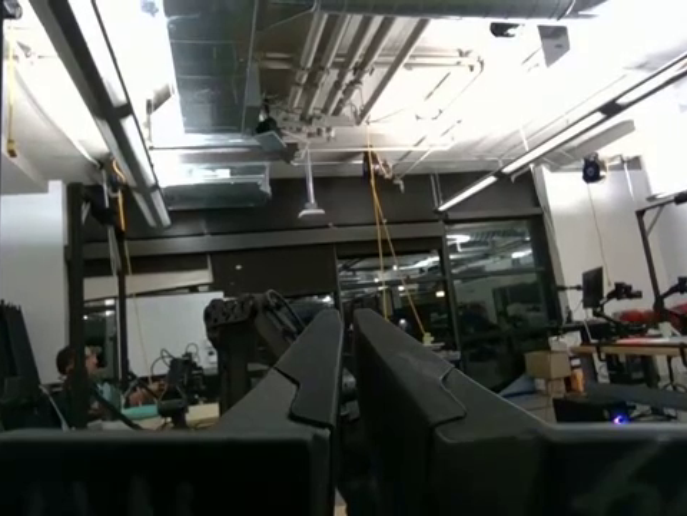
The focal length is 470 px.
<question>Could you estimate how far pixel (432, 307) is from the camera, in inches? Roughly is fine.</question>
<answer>208</answer>
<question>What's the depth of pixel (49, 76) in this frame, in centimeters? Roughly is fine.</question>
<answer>294</answer>
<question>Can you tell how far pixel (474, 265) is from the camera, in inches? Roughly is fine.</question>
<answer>215</answer>
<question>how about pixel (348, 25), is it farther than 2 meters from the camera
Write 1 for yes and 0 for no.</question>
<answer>1</answer>
